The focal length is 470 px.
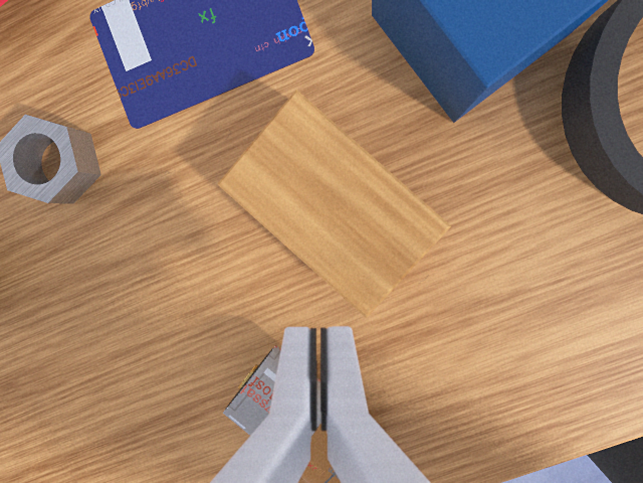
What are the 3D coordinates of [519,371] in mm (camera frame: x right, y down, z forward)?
(82, 54, 193)

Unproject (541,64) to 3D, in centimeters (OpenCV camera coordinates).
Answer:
(8.7, -7.0, 18.5)

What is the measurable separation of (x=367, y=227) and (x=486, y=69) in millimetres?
62

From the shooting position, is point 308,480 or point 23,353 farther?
point 23,353

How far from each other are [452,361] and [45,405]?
0.185 metres

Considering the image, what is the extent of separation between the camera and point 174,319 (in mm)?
207

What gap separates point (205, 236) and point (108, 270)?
4.8 cm

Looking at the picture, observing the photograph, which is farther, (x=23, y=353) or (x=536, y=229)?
(x=23, y=353)

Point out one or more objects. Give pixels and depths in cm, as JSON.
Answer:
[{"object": "nut", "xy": [29, 155], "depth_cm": 20.1}, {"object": "block", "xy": [333, 204], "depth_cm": 16.3}, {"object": "card", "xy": [194, 49], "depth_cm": 19.8}]

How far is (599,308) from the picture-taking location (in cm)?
18.9

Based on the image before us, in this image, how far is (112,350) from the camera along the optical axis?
21.1cm

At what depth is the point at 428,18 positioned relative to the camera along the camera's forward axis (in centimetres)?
14.0

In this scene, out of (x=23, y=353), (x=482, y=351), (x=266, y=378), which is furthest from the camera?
(x=23, y=353)

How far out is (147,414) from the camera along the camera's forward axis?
21.1 centimetres

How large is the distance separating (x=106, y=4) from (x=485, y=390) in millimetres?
230

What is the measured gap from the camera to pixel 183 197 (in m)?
0.203

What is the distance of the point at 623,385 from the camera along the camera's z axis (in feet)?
0.621

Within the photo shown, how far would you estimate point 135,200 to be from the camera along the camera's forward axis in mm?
205
